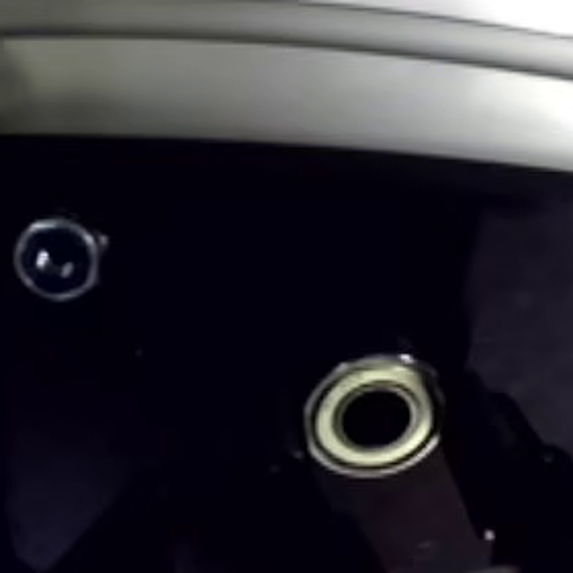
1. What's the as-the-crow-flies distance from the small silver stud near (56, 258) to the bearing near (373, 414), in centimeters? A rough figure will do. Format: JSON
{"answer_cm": 8}
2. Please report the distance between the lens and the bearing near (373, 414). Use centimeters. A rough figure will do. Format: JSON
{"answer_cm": 18}
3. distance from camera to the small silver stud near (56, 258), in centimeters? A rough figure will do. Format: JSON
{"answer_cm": 15}
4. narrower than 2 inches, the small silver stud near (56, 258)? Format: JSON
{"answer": true}
